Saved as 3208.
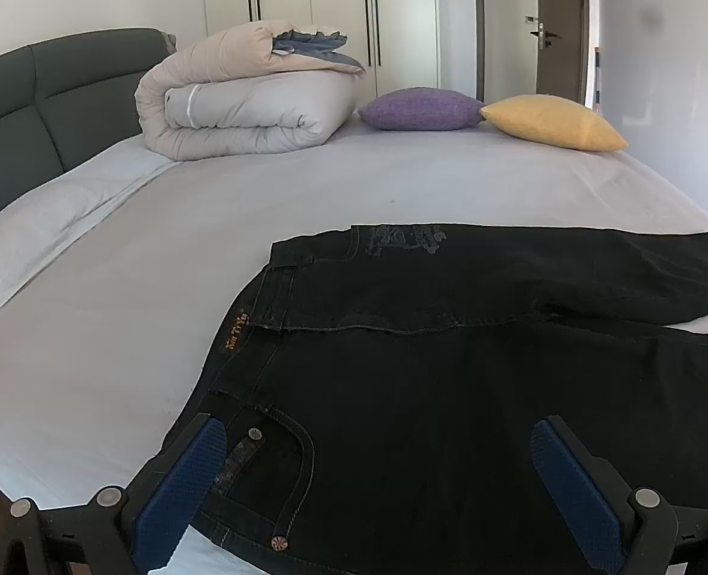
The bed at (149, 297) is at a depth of 449 mm.
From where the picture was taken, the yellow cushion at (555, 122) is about 858 mm away.
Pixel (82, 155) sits 1022 mm from the camera.
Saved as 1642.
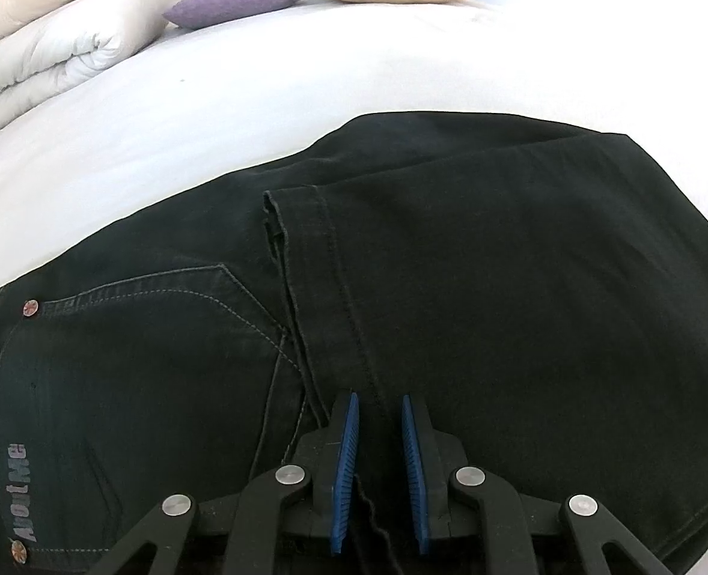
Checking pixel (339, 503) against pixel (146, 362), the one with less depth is pixel (339, 503).
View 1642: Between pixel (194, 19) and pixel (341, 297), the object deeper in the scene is pixel (194, 19).
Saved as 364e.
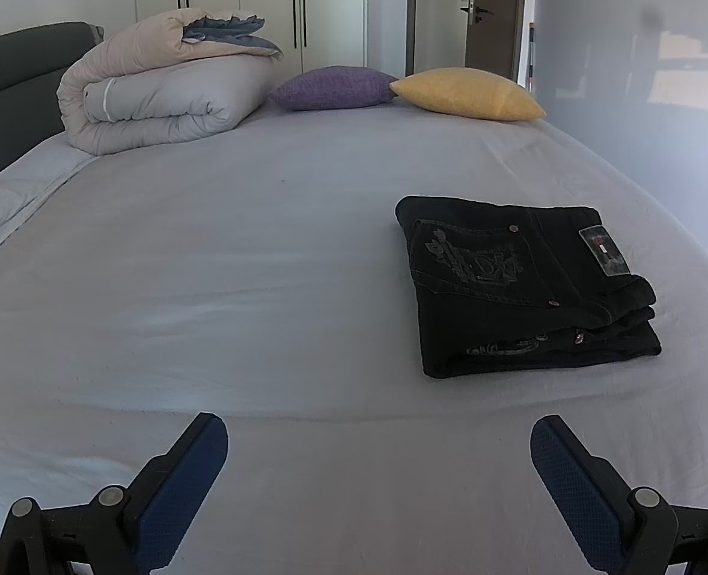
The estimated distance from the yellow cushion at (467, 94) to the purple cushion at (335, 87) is 417 mm.
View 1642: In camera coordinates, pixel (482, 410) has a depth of 118 mm.
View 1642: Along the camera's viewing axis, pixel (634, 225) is 162 mm out.
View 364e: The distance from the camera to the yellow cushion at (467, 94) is 925 mm.
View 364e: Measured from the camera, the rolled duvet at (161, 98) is 888 mm away.
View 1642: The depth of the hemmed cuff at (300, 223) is 169 mm.
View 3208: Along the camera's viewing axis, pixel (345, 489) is 208 mm out.
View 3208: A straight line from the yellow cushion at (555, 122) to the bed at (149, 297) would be 1032 mm long.
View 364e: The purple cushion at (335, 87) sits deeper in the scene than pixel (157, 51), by 263 mm.
